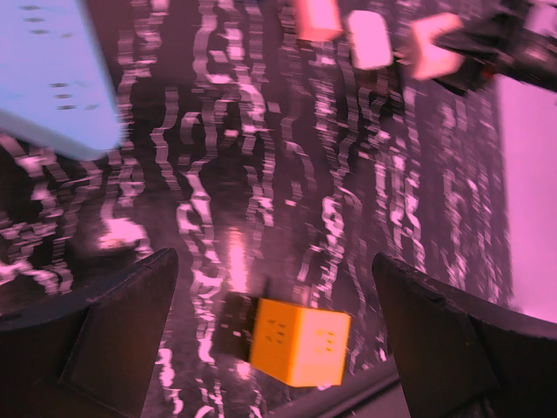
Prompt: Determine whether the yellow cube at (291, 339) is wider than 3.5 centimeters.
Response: yep

